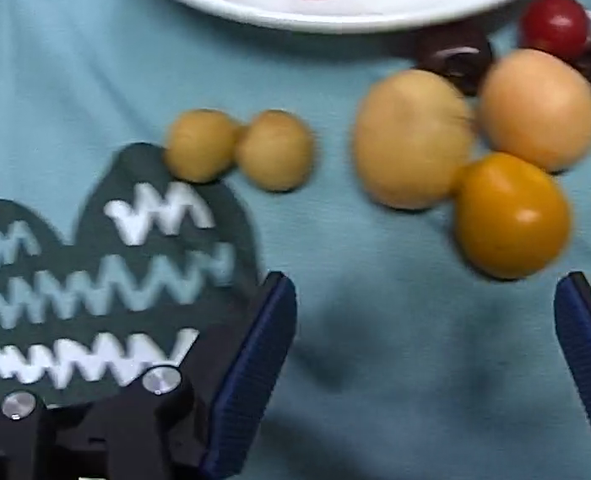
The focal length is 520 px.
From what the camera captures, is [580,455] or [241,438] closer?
[241,438]

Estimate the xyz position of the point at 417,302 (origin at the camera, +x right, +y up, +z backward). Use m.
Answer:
(0.040, -0.022, -0.171)

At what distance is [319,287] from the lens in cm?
17.6

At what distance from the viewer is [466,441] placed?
6.21 inches

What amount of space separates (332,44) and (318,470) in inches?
6.29

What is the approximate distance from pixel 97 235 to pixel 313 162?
0.284 feet

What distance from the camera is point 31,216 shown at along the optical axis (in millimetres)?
191

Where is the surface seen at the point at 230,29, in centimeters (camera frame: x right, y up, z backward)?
(-3.0, 8.6, -20.4)

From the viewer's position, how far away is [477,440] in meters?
0.157

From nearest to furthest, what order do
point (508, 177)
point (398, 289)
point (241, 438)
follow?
point (241, 438), point (508, 177), point (398, 289)

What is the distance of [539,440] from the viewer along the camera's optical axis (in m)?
0.155

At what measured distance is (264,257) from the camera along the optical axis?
18.0 cm

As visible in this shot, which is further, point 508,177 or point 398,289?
point 398,289

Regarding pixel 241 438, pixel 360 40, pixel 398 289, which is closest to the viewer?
pixel 241 438

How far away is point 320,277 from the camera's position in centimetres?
17.7

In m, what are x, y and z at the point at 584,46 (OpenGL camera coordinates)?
(0.113, 0.075, -0.171)

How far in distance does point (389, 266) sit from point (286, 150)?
5.2 cm

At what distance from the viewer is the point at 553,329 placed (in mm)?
164

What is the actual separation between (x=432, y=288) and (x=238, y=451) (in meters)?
0.106

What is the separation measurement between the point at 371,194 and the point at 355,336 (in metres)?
0.047

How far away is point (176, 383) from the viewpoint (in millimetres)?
84

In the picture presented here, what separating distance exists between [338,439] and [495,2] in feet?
0.535

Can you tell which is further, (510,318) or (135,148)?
(135,148)
